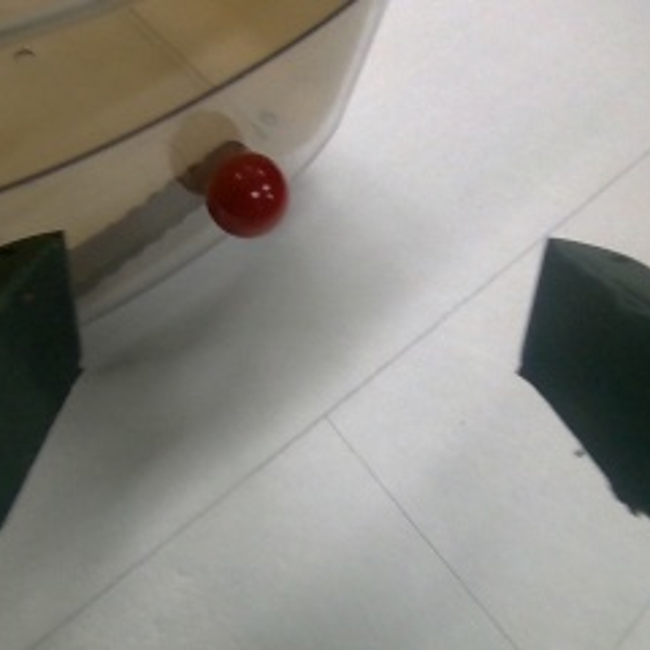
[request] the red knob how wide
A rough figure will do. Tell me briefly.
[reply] The red knob is roughly 17 millimeters across.
